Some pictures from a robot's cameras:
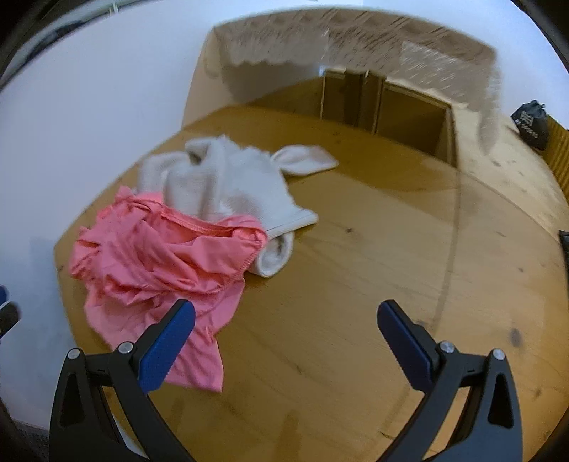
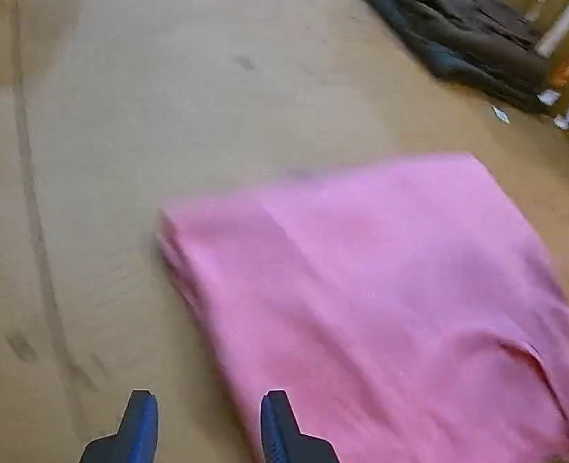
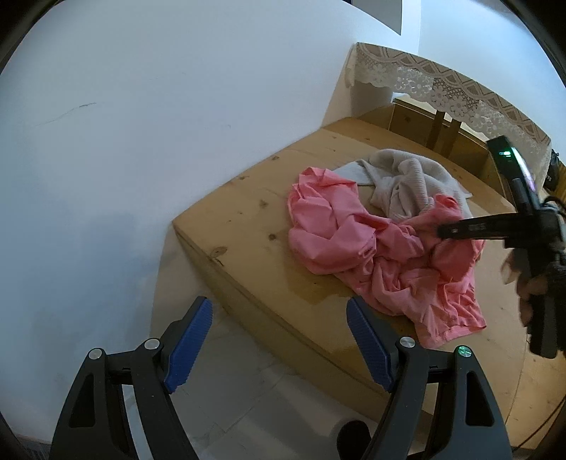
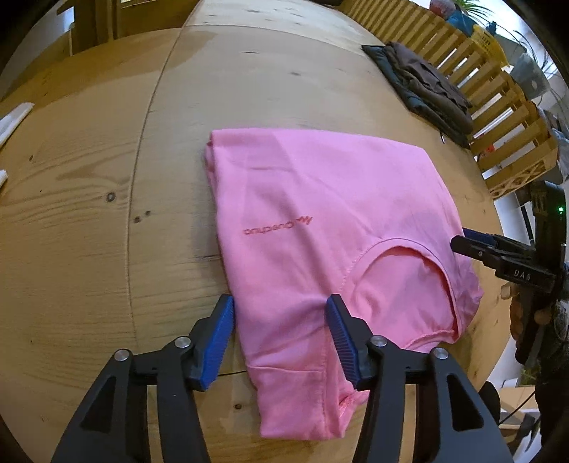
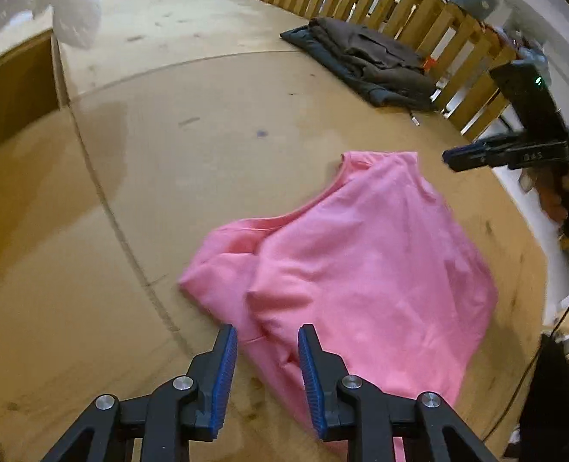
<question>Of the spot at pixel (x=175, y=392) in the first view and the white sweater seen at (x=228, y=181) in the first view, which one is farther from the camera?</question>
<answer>white sweater seen at (x=228, y=181) in the first view</answer>
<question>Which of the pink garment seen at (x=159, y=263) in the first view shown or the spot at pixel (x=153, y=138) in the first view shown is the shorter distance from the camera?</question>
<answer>pink garment seen at (x=159, y=263) in the first view shown</answer>
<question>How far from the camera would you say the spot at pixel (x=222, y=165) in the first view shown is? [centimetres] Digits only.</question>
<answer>25.5</answer>
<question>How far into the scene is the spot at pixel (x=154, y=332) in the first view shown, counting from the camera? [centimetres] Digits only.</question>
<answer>7.9</answer>
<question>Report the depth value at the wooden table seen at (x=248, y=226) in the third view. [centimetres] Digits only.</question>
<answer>33.6</answer>
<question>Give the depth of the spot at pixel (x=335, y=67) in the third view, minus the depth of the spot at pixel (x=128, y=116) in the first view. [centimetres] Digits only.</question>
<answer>8.4</answer>
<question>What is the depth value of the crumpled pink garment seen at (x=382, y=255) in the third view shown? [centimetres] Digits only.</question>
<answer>24.7</answer>
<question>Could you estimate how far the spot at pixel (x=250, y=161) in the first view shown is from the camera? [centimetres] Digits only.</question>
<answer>29.4</answer>
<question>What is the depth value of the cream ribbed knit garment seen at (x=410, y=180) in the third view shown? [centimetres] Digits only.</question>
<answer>27.9</answer>
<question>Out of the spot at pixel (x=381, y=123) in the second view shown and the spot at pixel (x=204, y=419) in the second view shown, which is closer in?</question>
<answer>spot at pixel (x=204, y=419) in the second view shown</answer>
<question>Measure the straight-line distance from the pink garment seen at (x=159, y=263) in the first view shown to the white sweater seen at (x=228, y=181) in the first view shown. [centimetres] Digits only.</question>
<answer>12.3</answer>
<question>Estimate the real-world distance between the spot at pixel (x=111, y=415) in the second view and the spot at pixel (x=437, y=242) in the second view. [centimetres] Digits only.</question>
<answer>20.3</answer>
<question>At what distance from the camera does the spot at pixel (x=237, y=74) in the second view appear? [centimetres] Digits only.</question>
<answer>29.1</answer>
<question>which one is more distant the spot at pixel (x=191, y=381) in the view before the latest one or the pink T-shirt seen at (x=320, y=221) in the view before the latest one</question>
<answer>pink T-shirt seen at (x=320, y=221) in the view before the latest one</answer>
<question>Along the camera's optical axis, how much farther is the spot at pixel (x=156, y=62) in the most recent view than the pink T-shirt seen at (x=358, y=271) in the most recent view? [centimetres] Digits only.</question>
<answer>10.3</answer>
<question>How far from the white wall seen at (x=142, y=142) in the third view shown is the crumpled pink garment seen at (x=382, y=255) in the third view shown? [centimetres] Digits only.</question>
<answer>35.5</answer>
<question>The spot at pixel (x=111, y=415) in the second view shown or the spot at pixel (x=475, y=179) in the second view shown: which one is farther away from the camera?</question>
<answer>spot at pixel (x=475, y=179) in the second view shown</answer>
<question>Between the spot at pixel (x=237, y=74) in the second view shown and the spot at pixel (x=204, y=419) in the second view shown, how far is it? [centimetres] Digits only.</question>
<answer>22.9</answer>
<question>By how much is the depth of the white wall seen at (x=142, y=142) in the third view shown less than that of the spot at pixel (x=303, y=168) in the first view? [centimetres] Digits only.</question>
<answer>10.2</answer>
